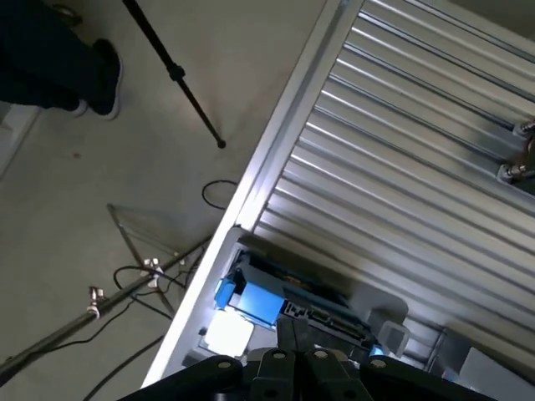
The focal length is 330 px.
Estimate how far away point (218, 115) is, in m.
1.206
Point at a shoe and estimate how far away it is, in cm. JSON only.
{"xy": [106, 108], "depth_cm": 117.3}
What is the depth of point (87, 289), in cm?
119.7
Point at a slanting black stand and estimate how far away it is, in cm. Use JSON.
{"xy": [177, 73], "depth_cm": 75.3}
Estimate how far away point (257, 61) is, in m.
1.209
